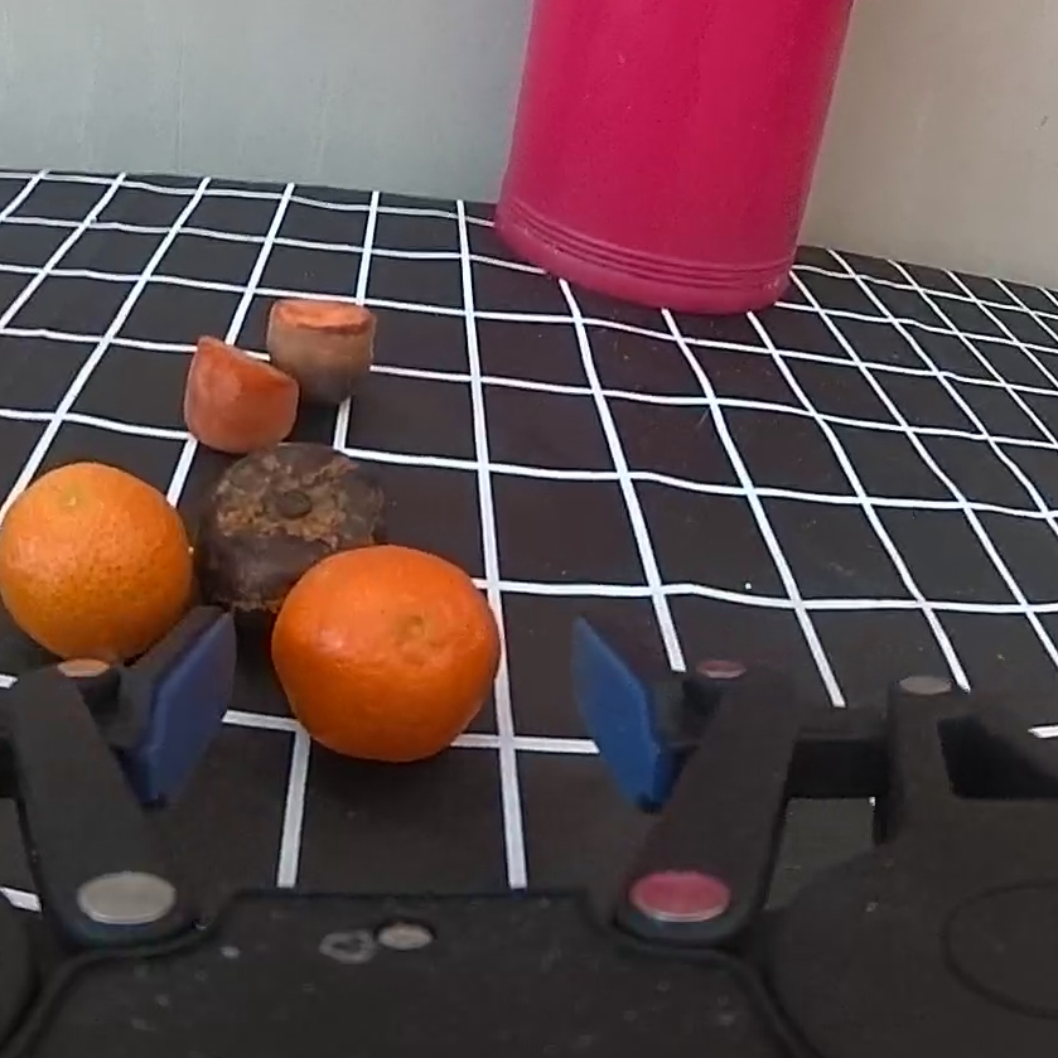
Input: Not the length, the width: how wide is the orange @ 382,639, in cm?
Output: 3.7 cm, roughly.
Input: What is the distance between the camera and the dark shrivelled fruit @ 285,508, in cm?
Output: Approximately 18.6 cm.
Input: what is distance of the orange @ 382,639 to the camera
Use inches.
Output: It's about 5.8 in away.
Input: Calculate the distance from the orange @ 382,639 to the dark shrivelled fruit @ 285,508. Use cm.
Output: It's about 4.7 cm.
